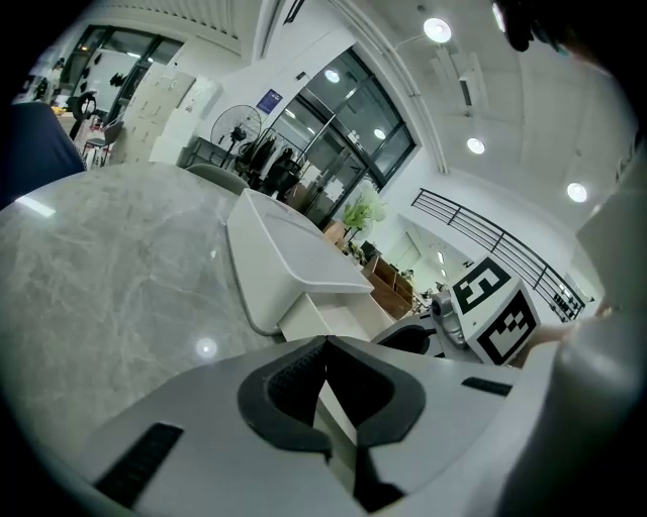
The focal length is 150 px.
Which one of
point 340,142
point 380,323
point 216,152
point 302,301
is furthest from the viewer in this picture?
point 340,142

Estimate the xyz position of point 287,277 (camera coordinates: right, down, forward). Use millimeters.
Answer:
(-31, 14, 132)

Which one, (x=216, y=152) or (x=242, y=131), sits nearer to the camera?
(x=242, y=131)

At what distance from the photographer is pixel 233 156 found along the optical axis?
2284 millimetres

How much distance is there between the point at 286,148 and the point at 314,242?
323.9cm

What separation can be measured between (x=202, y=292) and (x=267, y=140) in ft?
10.880

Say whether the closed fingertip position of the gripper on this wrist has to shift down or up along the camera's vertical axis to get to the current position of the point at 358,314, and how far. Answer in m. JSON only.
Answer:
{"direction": "down", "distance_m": 0.047}

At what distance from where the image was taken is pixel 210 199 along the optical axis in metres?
0.325

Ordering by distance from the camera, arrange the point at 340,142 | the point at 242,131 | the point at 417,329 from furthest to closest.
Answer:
the point at 340,142 → the point at 242,131 → the point at 417,329

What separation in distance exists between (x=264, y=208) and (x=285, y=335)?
0.191 meters

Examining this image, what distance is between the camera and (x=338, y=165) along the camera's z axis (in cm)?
349.3

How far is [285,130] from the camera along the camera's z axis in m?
2.587

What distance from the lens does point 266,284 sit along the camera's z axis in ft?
0.485

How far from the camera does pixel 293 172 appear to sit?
2097 millimetres

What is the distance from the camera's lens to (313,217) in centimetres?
411.0

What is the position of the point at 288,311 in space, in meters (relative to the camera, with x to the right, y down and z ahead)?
(-0.034, 0.051, 0.149)

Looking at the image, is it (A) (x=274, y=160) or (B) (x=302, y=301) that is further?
(A) (x=274, y=160)

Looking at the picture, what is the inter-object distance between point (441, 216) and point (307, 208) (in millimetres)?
3949

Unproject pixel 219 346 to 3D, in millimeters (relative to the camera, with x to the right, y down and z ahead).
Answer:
(-93, 78, 113)

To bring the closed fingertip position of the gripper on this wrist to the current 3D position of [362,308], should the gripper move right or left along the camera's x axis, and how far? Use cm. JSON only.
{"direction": "right", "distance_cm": 6.6}

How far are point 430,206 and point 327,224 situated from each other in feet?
11.113

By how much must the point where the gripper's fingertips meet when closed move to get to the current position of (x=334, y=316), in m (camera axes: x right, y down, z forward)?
(0.011, 0.038, 0.132)

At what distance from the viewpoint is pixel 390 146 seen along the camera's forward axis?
12.232 feet

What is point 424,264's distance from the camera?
5.623m

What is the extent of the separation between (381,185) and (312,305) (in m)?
5.132

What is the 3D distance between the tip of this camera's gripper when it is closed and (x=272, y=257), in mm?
89

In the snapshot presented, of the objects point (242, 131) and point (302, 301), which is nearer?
point (302, 301)
